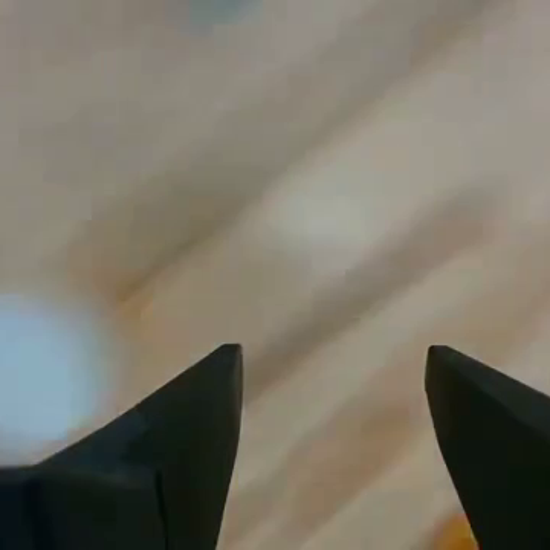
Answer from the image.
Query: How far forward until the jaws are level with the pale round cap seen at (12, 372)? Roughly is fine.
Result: 3 inches.
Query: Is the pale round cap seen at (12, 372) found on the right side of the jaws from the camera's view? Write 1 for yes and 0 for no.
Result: 0
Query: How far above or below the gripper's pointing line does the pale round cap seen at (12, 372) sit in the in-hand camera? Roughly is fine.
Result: 2 inches down.
